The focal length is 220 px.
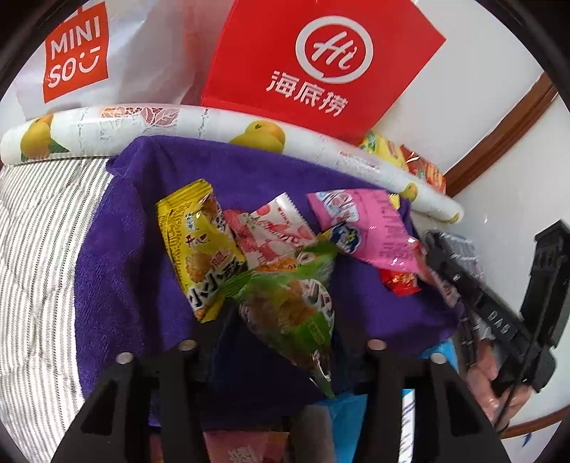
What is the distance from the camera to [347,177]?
23.9 centimetres

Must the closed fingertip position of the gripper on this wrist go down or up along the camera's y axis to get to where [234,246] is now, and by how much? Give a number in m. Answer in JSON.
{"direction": "up", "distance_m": 0.036}

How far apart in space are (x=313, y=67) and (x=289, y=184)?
0.444ft

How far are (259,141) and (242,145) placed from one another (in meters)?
0.016

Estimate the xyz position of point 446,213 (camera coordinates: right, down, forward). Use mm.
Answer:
(360, -75, 376)

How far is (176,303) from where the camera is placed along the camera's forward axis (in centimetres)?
12.7

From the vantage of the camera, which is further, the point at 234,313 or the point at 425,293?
the point at 425,293

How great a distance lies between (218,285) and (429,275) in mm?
179

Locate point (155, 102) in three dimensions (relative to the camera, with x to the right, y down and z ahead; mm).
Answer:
(-133, -153, 163)

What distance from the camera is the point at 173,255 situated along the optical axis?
0.123 metres

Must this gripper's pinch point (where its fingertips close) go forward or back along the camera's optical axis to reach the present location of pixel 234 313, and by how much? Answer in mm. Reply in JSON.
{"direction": "back", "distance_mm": 41}

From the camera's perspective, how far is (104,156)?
0.503ft

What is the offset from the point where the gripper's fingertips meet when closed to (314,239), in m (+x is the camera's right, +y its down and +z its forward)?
(0.028, -0.041, 0.053)

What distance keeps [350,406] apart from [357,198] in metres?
0.161

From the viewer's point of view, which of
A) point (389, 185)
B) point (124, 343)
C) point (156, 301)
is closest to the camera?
point (124, 343)

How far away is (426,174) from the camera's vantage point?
0.410 metres

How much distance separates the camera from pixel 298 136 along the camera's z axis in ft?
0.651

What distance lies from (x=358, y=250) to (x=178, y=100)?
25.5 centimetres

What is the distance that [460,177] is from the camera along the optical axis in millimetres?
477

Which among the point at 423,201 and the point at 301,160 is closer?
the point at 301,160

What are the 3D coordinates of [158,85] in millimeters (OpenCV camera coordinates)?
(-125, -165, 150)

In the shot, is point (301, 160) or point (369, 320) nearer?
point (369, 320)

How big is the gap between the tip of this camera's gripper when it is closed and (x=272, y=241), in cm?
4.8

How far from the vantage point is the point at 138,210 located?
0.383 feet

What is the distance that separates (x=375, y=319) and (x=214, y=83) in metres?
0.289

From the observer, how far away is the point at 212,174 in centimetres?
18.4

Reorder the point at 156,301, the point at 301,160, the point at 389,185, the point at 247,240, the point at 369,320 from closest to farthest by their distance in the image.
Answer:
the point at 156,301, the point at 247,240, the point at 369,320, the point at 301,160, the point at 389,185
